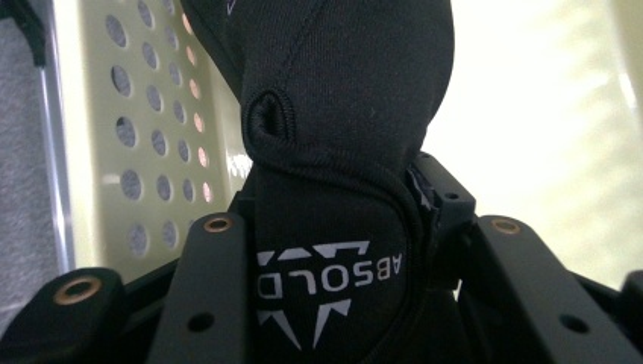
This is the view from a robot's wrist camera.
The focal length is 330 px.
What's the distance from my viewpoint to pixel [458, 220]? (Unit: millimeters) Approximately 79mm.
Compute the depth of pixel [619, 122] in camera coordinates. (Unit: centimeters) Estimated at 14.5cm.
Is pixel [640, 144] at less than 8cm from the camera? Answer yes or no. no
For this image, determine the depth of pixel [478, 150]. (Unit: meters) Around 0.145m.
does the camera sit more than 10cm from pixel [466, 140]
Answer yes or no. yes
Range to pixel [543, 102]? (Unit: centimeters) It's 14.7cm away.
